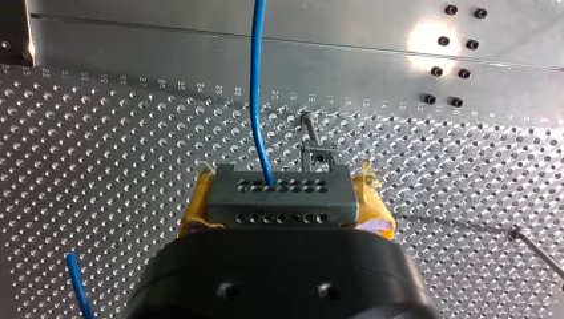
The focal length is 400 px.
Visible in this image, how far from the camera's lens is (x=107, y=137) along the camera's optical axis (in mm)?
444

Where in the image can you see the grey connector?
[278, 190]

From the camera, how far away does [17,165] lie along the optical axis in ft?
1.488

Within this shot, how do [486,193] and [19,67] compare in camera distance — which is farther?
[486,193]

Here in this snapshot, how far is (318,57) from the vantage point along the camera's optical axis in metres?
0.415

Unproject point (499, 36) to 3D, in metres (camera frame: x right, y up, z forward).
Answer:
(0.225, 0.131, 0.411)

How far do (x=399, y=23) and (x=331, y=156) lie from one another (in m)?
0.174

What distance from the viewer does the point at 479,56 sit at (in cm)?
41.8

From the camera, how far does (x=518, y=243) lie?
0.505 m

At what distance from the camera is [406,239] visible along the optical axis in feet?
1.648

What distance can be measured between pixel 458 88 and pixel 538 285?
30.3 centimetres

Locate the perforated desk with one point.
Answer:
(100, 148)

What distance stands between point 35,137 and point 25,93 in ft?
0.161

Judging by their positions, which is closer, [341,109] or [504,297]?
[341,109]

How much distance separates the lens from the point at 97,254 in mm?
501

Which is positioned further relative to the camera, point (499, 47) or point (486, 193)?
point (486, 193)

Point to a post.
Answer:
[314,138]

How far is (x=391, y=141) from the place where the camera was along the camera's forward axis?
0.452 meters

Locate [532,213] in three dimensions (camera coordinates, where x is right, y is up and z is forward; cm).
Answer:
(30.9, -6.0, 49.0)

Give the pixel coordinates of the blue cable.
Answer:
(257,87)

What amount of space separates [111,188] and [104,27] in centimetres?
18.0
